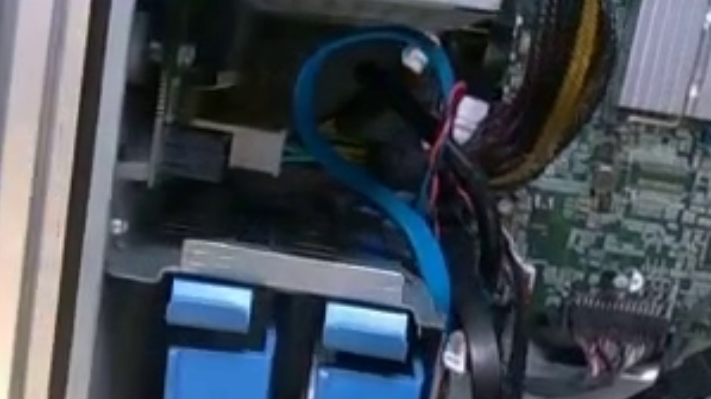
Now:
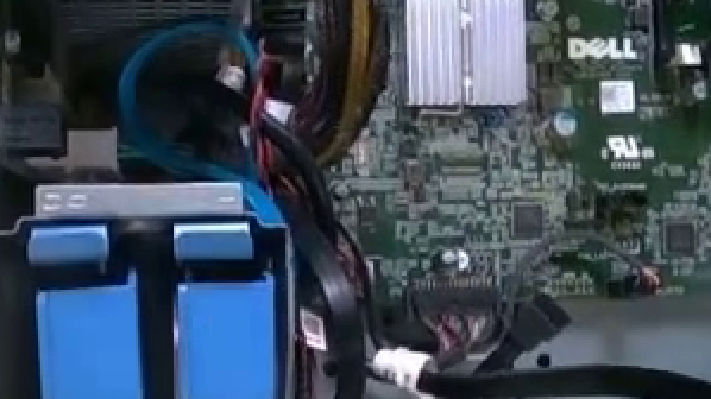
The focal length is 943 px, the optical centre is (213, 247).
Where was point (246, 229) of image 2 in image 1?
[402, 326]
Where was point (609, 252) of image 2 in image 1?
out of view
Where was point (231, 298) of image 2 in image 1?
[374, 389]
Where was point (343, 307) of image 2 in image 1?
[486, 370]
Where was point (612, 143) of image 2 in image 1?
out of view
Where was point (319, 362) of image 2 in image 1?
[454, 387]
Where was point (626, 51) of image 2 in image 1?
out of view
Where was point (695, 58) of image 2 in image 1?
out of view
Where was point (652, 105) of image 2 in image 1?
out of view
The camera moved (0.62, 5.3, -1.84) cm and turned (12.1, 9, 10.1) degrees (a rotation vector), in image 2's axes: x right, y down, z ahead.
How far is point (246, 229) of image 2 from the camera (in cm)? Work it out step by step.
Match in image 1: (402, 326)
Lens distortion: small
With the camera's turn undone = (402, 326) rotated by (-12.1, -9, -10.1) degrees = (285, 506)
Disparity in y = 506 - 229 = 277 px
Pixels from centre = 506 - 247 = 259 px
Depth = (focal length * move down - pixels from centre * move ahead) / disparity = (943 * 5.3 - 259 * (-1.84)) / 277 = (4997.9 - (-476.56)) / 277 = 5474.46 / 277 = 19.8 cm
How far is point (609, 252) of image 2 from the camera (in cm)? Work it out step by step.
Match in image 1: out of view, so can't triangulate
Depth ≈ 34.4 cm
